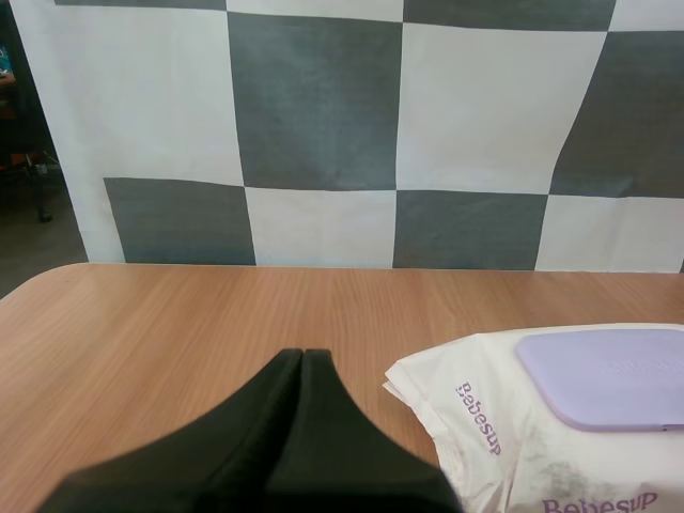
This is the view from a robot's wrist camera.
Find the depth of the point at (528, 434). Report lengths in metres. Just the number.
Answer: 0.19
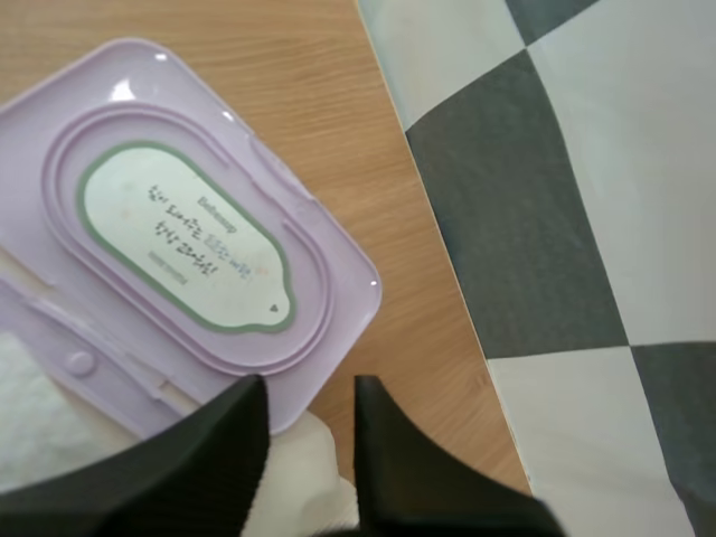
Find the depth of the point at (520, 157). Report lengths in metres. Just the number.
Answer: 0.22
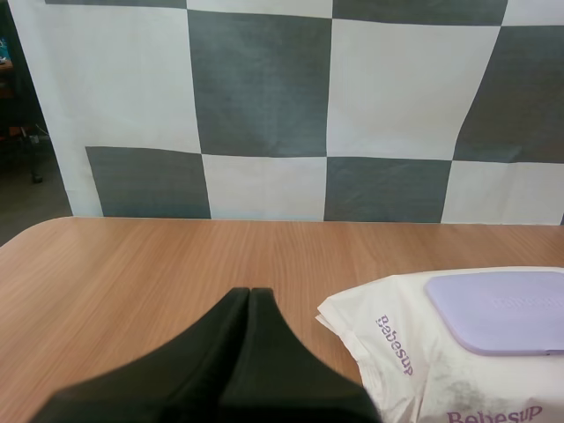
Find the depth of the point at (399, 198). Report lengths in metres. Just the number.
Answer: 0.43
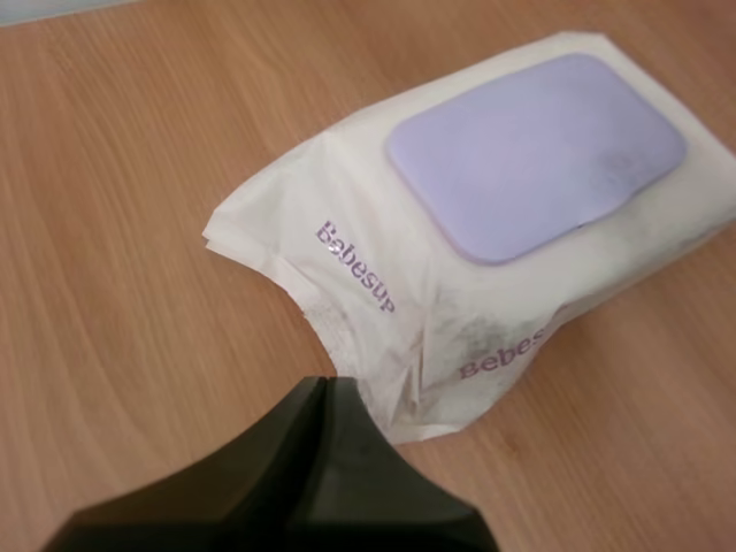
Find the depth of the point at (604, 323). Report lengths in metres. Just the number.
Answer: 0.22
